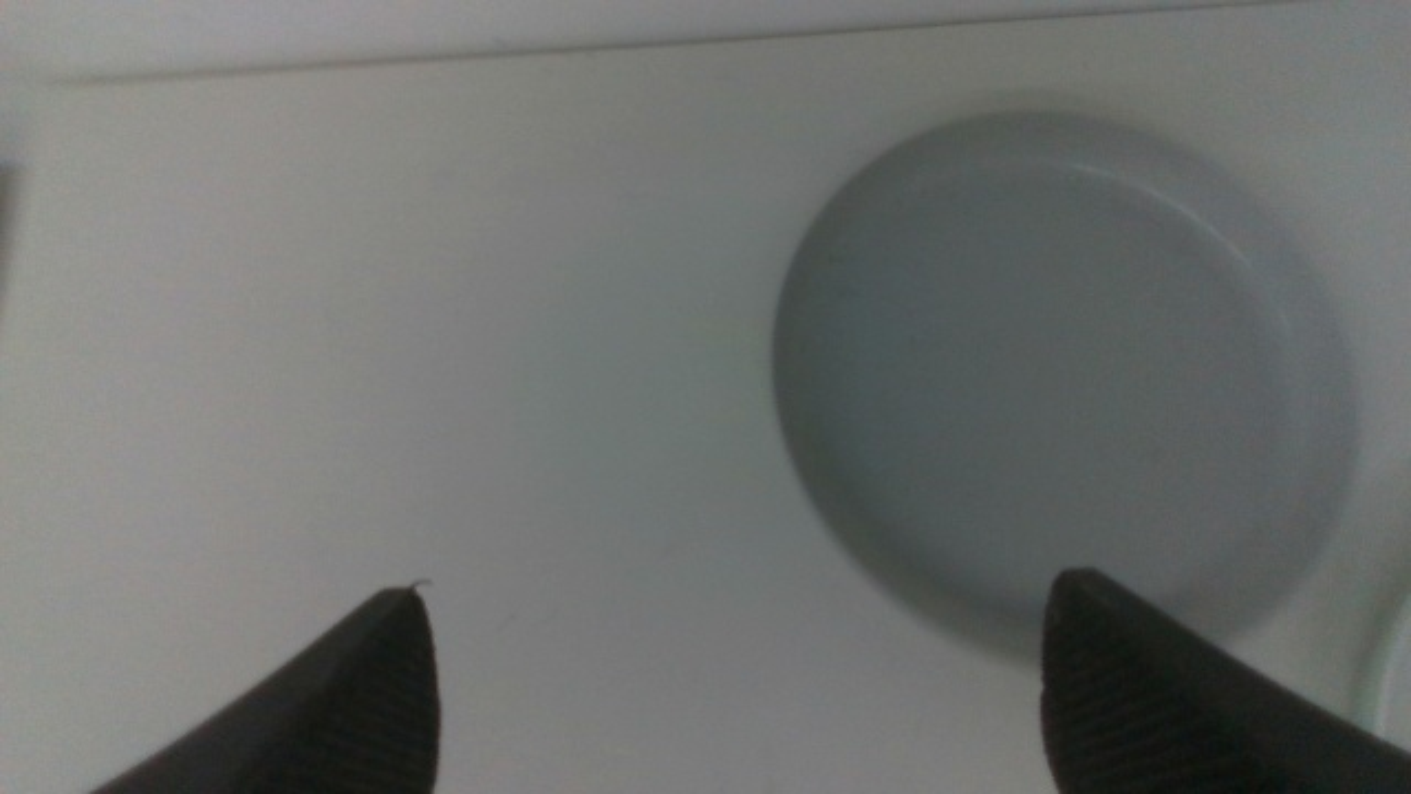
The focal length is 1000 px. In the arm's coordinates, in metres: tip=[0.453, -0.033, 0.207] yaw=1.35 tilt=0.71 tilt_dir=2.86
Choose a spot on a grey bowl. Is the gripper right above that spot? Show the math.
Grey bowl: pixel (1059, 376)
Where the gripper would land: (705, 700)
Offset right in the image ≈ 0.125 m
Offset up in the image ≈ 0.101 m
Image right, in the arm's axes = (cos(yaw), sin(yaw)) = (cos(1.35), sin(1.35)) = (0.219, 0.976)
Image up, in the arm's axes = (-sin(yaw), cos(yaw)) = (-0.976, 0.219)
Move = offset right * image right + offset up * image up = 0.125 * (0.219, 0.976) + 0.101 * (-0.976, 0.219) = (-0.071, 0.144) m
New position = tip + move = (0.453, -0.033) + (-0.071, 0.144) = (0.382, 0.111) m
Length of the move = sqrt((-0.071)^2 + 0.144^2) = 0.161 m
Lined up (within 0.02 m)? 0.161 >= 0.02, so no
